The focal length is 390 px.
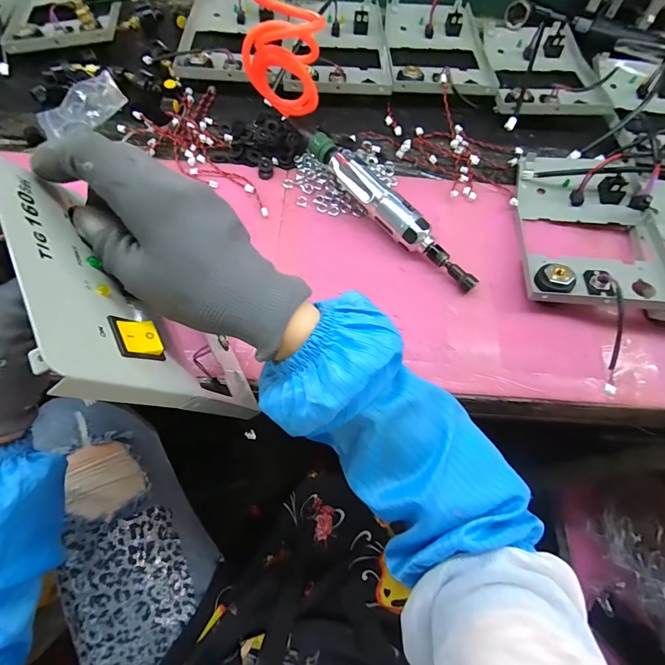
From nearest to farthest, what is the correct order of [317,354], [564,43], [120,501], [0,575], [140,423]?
[317,354], [0,575], [120,501], [140,423], [564,43]

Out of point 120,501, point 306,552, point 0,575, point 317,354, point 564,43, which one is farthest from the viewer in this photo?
point 564,43

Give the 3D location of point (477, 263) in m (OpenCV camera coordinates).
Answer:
(0.167, -0.079, 0.448)

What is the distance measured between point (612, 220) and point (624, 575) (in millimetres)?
559

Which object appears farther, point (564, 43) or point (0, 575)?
point (564, 43)

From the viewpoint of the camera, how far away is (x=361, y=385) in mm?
212

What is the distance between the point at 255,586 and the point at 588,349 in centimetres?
44.6

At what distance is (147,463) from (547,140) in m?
0.653

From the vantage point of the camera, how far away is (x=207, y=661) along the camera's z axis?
0.374 metres

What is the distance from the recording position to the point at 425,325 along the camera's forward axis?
0.416 m

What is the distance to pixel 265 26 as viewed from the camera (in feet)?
1.247

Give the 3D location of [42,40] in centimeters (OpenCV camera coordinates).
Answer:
(-41.5, -41.8, 55.6)

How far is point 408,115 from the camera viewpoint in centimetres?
56.7

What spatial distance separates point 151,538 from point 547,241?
0.545 m

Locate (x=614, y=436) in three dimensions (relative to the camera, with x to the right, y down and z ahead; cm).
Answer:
(40.0, 14.7, 55.2)

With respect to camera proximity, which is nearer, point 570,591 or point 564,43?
point 570,591

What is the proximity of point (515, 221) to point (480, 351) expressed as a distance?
0.588 feet

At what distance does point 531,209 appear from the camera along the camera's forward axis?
480 mm

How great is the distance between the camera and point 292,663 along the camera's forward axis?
35.2cm

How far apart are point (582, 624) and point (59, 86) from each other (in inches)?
31.24

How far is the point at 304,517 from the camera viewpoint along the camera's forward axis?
1.743 ft

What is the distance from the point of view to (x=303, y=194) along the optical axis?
0.482m

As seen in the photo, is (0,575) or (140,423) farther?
(140,423)
